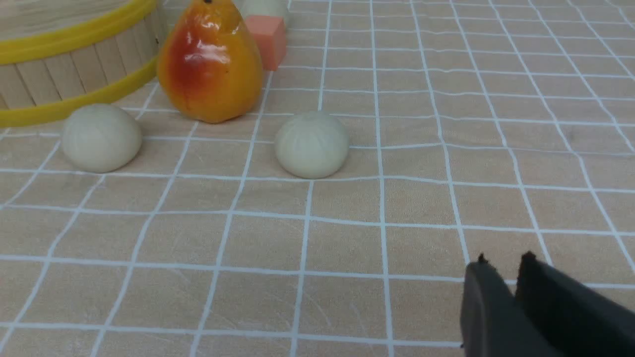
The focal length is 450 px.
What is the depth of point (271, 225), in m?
0.280
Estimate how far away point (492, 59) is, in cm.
43.5
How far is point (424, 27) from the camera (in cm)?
48.5
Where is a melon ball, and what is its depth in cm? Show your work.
Position in the image: (102, 138)
Edges: (101, 103), (101, 172)
Size in the image = 172 - 103 = 69 px
Real size ≈ 4.8 cm
Depth = focal length · real size / size in the image = 450 · 4.8 / 69 = 31.3 cm
